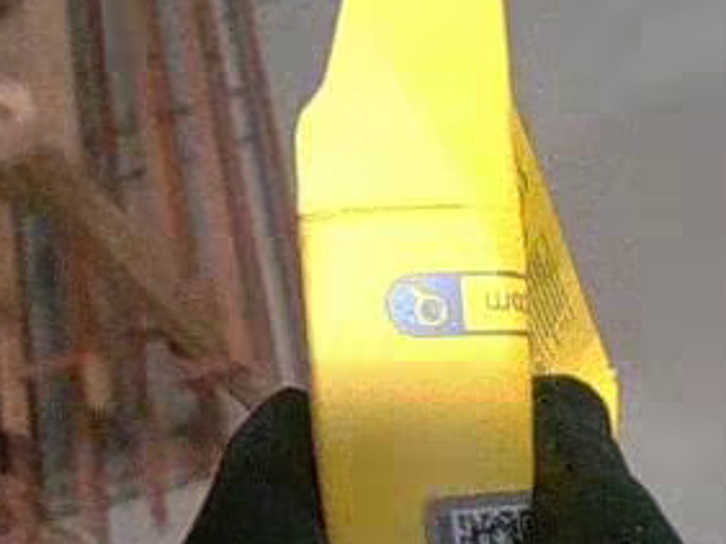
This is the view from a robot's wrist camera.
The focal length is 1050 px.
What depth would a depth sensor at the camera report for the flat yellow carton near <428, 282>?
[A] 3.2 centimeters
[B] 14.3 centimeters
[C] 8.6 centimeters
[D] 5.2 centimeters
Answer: [C] 8.6 centimeters
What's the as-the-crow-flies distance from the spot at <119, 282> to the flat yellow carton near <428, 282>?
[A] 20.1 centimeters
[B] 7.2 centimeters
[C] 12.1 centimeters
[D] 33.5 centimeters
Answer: [D] 33.5 centimeters
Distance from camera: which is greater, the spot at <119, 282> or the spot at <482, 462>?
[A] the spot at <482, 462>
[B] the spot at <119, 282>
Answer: [B] the spot at <119, 282>
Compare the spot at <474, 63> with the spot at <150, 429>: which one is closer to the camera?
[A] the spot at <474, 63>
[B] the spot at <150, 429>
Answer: [A] the spot at <474, 63>
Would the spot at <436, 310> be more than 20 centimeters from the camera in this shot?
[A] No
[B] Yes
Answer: [A] No
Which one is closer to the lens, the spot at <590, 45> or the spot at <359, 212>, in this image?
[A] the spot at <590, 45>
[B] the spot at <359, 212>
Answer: [B] the spot at <359, 212>
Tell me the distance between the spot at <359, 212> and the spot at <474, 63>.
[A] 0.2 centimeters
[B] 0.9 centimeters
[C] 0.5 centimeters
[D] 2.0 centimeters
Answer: [D] 2.0 centimeters
